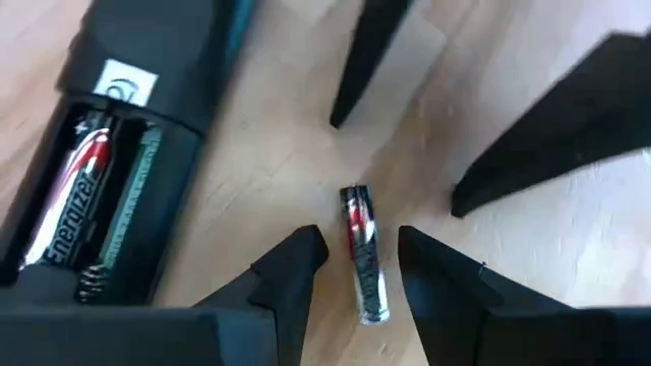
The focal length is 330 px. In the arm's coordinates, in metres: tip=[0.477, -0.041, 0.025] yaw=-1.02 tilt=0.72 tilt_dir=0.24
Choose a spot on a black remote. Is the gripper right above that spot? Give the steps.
Black remote: pixel (122, 153)
Going straight down, the gripper lands at: (358, 242)
Error right in the picture ≈ -0.068 m
Error up in the picture ≈ 0.016 m
Picture right, in the arm's axes = (cos(yaw), sin(yaw)) = (cos(-1.02), sin(-1.02)) = (0.523, -0.852)
Picture up, in the arm's axes = (-sin(yaw), cos(yaw)) = (0.852, 0.523)
Move = error right × picture right + error up × picture up = -0.068 × (0.523, -0.852) + 0.016 × (0.852, 0.523) = (-0.022, 0.066) m
Target = tip + move = (0.477, -0.041) + (-0.022, 0.066) = (0.455, 0.025) m
Length of the move = √((-0.022)² + 0.066²) = 0.070 m
Lined up (within 0.02 m)? 0.070 ≥ 0.02, so no
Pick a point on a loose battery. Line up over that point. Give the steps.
Loose battery: pixel (362, 253)
Going straight down, the gripper lands at: (358, 242)
Error right in the picture ≈ 0.000 m
Error up in the picture ≈ -0.004 m
Picture right, in the arm's axes = (cos(yaw), sin(yaw)) = (cos(-1.02), sin(-1.02)) = (0.523, -0.852)
Picture up, in the arm's axes = (-sin(yaw), cos(yaw)) = (0.852, 0.523)
Move = error right × picture right + error up × picture up = 0.000 × (0.523, -0.852) + (-0.004) × (0.852, 0.523) = (-0.003, -0.002) m
Target = tip + move = (0.477, -0.041) + (-0.003, -0.002) = (0.474, -0.043) m
Length of the move = √((-0.003)² + (-0.002)²) = 0.004 m
Lined up before moving (within 0.02 m)? 0.004 < 0.02, so yes
